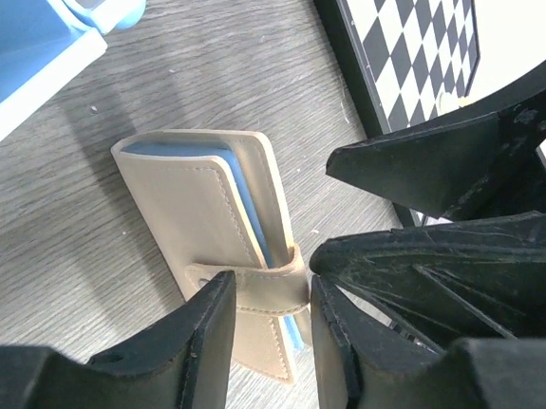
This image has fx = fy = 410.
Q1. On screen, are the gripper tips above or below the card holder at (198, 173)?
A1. The gripper tips appear below the card holder at (198, 173) in the frame.

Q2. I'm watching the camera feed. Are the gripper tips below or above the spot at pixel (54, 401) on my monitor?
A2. In the picture, the gripper tips are above the spot at pixel (54, 401).

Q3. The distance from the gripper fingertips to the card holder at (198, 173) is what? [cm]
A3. The fingertips are 4.5 cm from the card holder.

